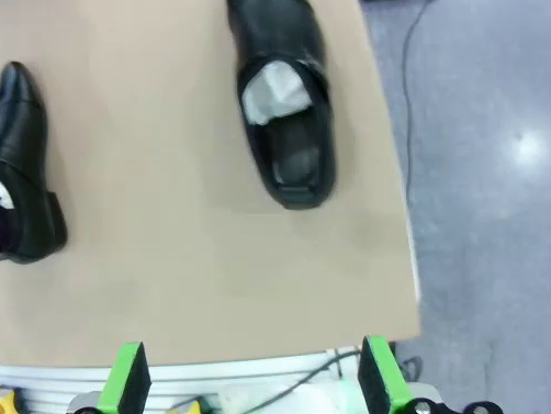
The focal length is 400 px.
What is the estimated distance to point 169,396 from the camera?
618 millimetres

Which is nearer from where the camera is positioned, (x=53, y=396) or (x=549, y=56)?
(x=53, y=396)

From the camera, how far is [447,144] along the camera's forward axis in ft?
3.938

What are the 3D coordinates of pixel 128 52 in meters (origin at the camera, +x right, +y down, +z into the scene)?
(-0.170, -0.186, 0.429)

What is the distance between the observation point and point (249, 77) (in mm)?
311

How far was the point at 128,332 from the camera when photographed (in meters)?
0.466

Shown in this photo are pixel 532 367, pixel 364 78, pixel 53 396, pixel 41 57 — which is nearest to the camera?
pixel 364 78

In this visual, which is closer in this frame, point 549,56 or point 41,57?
point 41,57

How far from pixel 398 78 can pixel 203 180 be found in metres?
0.996

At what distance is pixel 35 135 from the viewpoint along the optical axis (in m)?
0.430

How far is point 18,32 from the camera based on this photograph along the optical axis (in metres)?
0.458

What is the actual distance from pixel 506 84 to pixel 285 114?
1.145m

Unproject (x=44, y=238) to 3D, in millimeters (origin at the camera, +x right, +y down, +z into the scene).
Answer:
(-274, 35, 419)

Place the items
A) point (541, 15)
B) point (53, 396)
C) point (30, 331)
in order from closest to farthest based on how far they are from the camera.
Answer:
point (30, 331) < point (53, 396) < point (541, 15)

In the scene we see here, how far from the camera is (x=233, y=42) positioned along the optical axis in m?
0.406

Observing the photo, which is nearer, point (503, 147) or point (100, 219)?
point (100, 219)

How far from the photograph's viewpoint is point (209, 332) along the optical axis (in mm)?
444

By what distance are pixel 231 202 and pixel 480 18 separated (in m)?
1.214

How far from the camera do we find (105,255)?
460mm

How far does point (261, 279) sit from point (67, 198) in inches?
10.58

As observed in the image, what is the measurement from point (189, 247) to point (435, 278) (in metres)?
1.038

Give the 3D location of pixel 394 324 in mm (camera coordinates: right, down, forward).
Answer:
(129, 124, 404)

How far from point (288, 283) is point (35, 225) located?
0.298 metres
